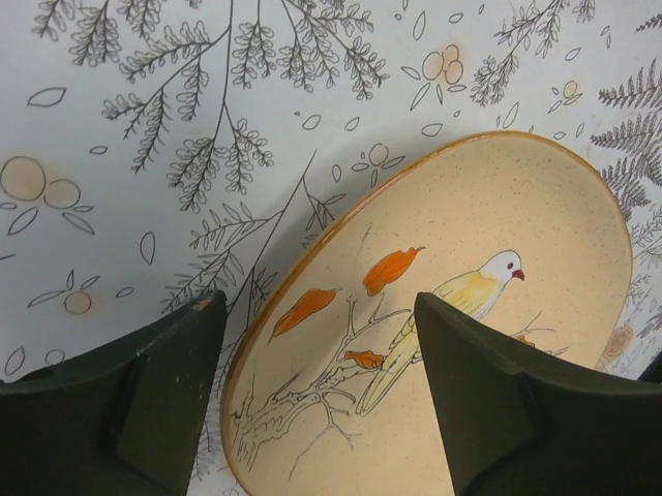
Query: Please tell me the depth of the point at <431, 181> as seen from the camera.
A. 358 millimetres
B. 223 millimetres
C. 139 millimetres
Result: C. 139 millimetres
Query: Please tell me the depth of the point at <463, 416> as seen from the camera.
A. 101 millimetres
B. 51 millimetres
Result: A. 101 millimetres
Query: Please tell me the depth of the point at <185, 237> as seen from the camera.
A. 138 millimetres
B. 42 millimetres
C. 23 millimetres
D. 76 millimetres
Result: A. 138 millimetres
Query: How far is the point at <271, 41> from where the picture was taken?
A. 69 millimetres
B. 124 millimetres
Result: B. 124 millimetres
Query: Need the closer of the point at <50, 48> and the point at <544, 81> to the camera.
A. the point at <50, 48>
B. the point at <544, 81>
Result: A. the point at <50, 48>
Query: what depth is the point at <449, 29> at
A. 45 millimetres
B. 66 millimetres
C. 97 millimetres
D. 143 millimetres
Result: D. 143 millimetres
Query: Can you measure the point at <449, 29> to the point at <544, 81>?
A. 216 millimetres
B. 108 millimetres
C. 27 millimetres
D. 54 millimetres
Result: D. 54 millimetres
